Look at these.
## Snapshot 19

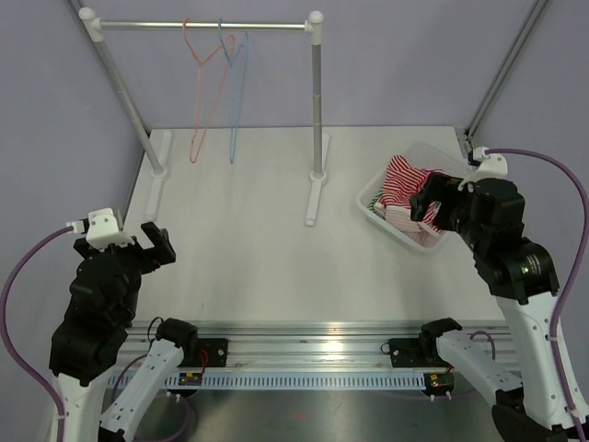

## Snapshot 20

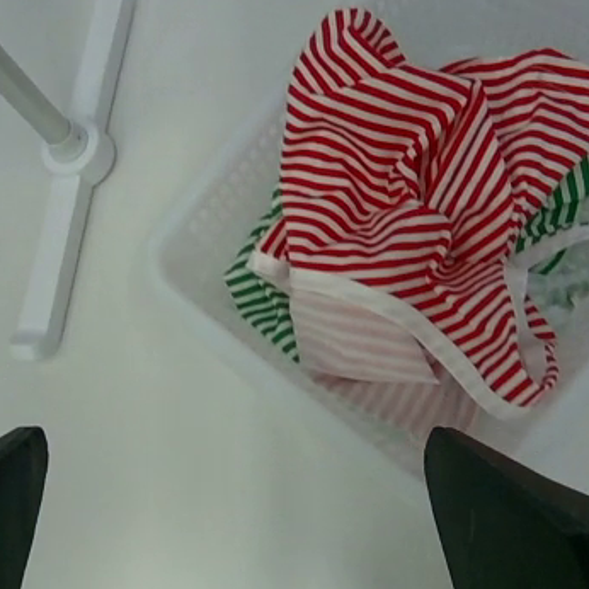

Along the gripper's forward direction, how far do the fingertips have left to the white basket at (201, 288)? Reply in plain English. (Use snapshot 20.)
Depth-wise, along the approach, the white basket at (201, 288) lies in front of the fingers by 9.4 inches.
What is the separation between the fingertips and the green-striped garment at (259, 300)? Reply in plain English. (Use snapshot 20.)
The green-striped garment at (259, 300) is located 12.9 inches from the end effector's fingertips.
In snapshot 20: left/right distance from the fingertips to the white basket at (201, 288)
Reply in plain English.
The horizontal offset in the image from the tool tip to the white basket at (201, 288) is 1.0 inches left.
